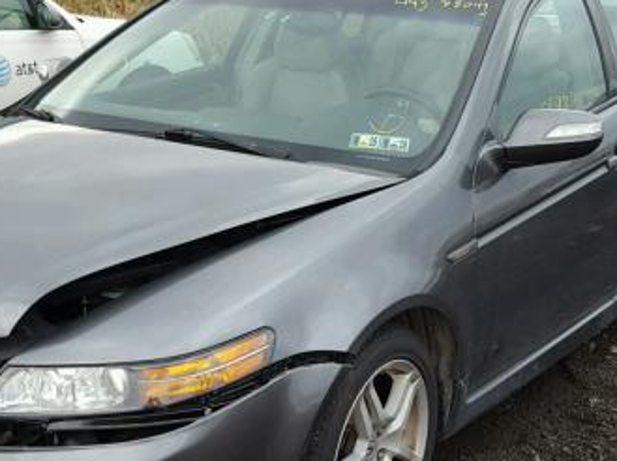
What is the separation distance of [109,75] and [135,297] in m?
1.60

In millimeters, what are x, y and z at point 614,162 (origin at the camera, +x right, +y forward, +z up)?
(1076, 4103, 239)

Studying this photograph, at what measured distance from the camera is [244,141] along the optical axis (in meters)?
3.52

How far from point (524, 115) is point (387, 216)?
0.70 metres

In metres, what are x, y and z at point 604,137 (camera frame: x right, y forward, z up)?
(1.04, 4.08, 0.32)

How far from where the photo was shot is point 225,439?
101 inches

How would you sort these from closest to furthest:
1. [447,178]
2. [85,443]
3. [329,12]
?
1. [85,443]
2. [447,178]
3. [329,12]

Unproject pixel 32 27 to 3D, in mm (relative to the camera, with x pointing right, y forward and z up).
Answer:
(-1479, 6139, 1089)

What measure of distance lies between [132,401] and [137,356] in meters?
0.10

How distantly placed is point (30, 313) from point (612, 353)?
9.64 ft

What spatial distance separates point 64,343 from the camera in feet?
8.37

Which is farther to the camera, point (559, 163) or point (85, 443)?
point (559, 163)

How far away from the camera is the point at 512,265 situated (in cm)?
352

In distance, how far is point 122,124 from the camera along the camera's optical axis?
12.3 feet

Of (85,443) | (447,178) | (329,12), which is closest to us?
(85,443)

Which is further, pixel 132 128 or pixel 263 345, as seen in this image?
pixel 132 128

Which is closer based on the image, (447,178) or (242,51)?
(447,178)

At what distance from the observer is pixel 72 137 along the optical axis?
11.8 feet

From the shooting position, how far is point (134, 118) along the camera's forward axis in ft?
12.4

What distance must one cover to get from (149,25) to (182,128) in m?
0.87

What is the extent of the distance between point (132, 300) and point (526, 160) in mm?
1346

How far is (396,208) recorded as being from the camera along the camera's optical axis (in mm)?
3139

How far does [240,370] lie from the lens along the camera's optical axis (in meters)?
2.60
